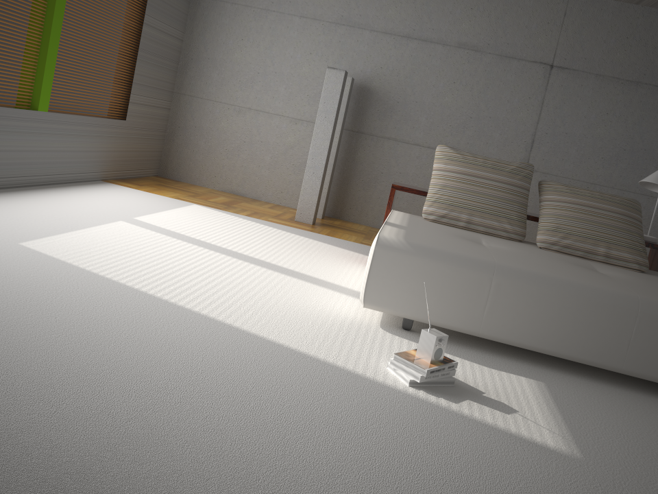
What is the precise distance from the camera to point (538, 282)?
3314 millimetres

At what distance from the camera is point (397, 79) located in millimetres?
7108

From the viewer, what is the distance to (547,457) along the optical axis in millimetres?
2358

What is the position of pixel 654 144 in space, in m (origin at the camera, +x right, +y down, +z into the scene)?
(3.69, -1.16, 6.77)

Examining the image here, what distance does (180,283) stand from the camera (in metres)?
3.49

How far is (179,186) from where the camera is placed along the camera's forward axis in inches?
284

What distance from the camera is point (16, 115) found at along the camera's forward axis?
4.85 metres

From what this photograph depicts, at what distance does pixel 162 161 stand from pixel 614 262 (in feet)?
18.1

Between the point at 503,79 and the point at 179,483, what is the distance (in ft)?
20.7

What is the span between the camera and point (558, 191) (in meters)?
4.66

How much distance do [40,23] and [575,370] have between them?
484 cm

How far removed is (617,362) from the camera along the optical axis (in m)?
3.30

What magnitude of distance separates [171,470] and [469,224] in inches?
128

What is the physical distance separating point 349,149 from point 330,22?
5.04 feet

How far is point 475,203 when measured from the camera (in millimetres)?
4555

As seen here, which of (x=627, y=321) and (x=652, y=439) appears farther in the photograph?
(x=627, y=321)

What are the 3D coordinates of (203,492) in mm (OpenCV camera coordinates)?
(-338, 660, 1703)

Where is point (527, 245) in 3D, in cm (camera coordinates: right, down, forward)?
(147, -1, 447)

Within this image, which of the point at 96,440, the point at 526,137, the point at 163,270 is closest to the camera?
the point at 96,440

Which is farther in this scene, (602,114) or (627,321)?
(602,114)

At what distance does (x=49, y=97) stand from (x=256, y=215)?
2268 mm

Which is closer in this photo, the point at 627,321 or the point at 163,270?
the point at 627,321

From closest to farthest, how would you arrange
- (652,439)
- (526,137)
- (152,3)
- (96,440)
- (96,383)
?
(96,440) → (96,383) → (652,439) → (152,3) → (526,137)
